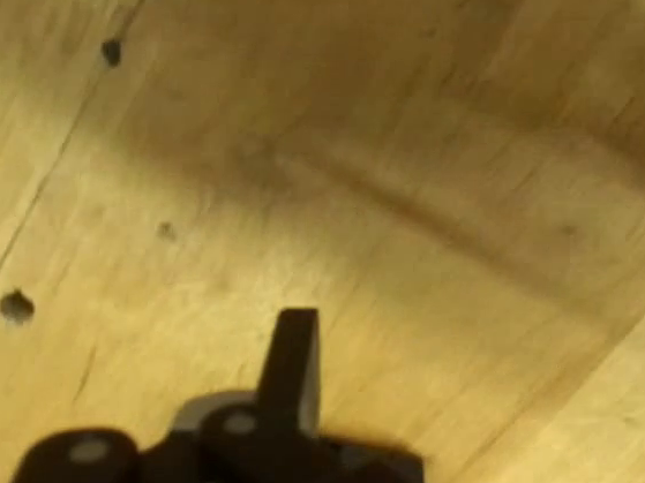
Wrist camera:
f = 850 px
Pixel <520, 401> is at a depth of 9 inches.
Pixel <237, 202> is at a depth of 9 inches.
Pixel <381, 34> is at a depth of 8 inches.
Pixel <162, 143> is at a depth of 8 inches.
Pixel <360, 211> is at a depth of 9 inches.
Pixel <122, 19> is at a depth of 8 inches.
